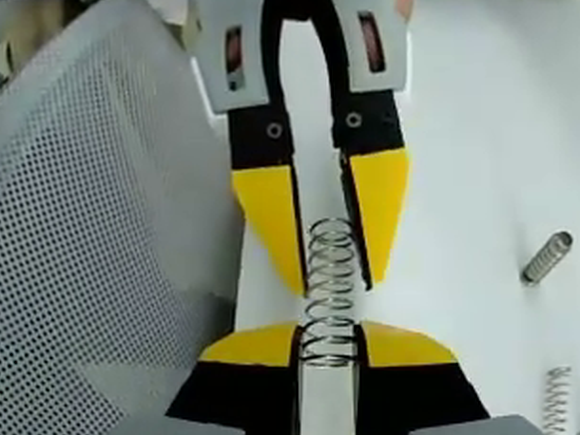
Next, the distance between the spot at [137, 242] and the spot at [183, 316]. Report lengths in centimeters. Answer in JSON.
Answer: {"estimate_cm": 6.1}
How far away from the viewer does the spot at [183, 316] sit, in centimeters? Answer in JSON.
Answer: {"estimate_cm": 26.7}
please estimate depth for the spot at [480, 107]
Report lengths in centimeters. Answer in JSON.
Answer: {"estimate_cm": 33.8}
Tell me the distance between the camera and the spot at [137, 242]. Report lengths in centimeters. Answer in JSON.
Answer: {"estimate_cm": 24.4}
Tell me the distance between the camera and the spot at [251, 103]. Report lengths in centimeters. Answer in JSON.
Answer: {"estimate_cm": 13.7}
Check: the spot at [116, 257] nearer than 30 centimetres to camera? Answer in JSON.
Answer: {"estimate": true}
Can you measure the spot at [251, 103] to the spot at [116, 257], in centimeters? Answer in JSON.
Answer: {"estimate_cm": 14.6}
